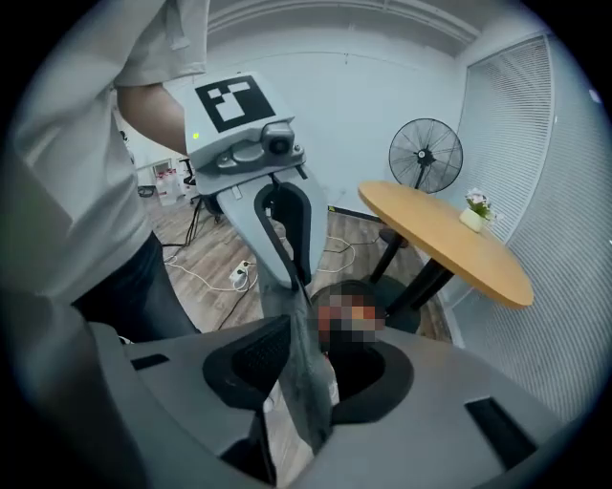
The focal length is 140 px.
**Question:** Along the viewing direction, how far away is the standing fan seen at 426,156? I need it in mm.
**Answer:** It's about 1093 mm away.

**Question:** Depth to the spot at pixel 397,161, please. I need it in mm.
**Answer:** Estimated at 1308 mm.

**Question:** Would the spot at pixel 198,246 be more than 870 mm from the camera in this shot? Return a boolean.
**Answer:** True

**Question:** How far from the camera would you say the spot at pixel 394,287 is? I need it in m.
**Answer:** Its depth is about 1.089 m.

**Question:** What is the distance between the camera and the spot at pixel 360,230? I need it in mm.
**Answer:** Roughly 1812 mm from the viewpoint.

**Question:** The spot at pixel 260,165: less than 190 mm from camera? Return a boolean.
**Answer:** True

